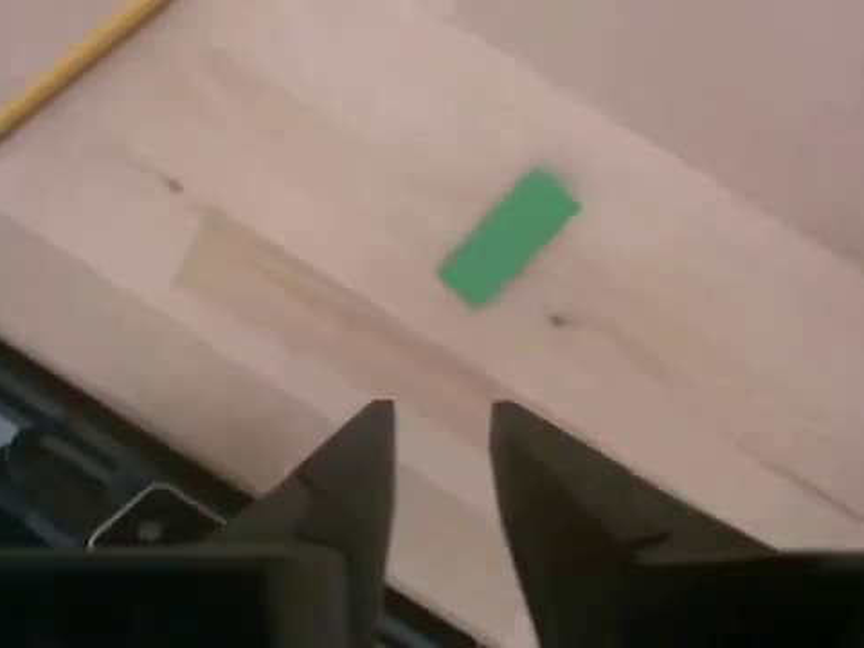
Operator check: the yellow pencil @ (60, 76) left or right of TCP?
The yellow pencil @ (60, 76) is positioned to the gripper's left.
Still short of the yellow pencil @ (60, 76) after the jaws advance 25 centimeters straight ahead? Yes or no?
No.
